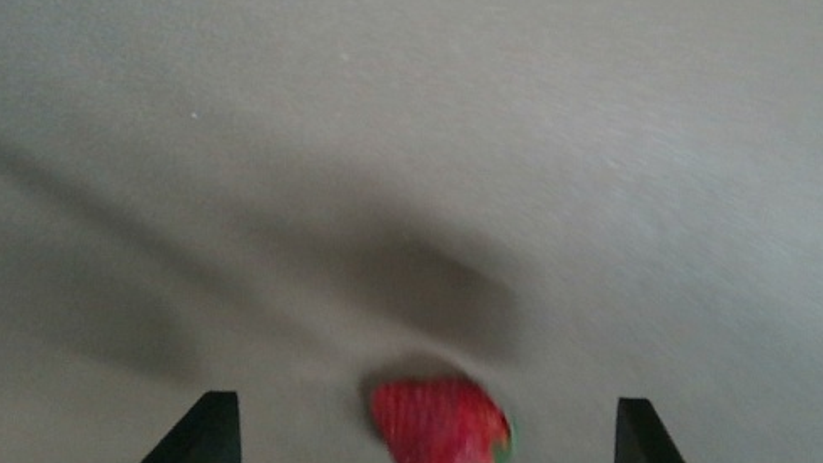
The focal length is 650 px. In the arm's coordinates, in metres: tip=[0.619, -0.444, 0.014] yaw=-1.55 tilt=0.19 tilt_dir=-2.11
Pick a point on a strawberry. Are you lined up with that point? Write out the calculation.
Strawberry: at (440, 440)
Spot straight below the gripper: (425, 414)
Error right in the image ≈ 0.003 m
Error up in the image ≈ -0.006 m
Image right, in the arm's axes = (cos(yaw), sin(yaw)) = (cos(-1.55), sin(-1.55)) = (0.021, -1.000)
Image up, in the arm's axes = (-sin(yaw), cos(yaw)) = (1.000, 0.021)
Move = error right × image right + error up × image up = 0.003 × (0.021, -1.000) + (-0.006) × (1.000, 0.021) = (-0.006, -0.003) m
Goal = tip + move = (0.619, -0.444) + (-0.006, -0.003) = (0.613, -0.447) m
Distance to move = √((-0.006)² + (-0.003)²) = 0.007 m
Lined up (within 0.02 m)? 0.007 < 0.02, so yes
